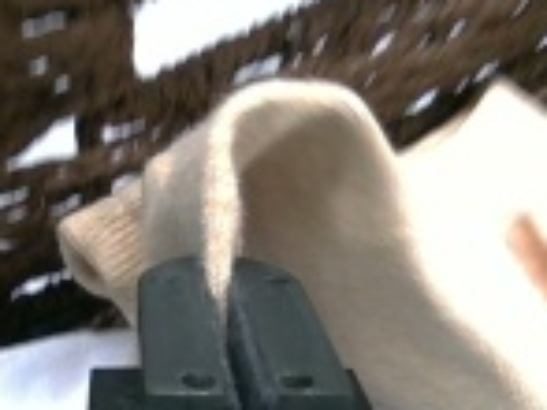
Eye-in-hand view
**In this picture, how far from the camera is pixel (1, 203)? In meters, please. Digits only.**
0.158

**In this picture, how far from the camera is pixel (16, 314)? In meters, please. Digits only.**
0.184

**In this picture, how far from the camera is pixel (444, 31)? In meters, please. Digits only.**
0.217

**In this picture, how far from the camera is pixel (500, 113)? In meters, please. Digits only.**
0.243

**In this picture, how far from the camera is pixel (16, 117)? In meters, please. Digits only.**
0.148

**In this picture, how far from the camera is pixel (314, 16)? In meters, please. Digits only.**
0.185

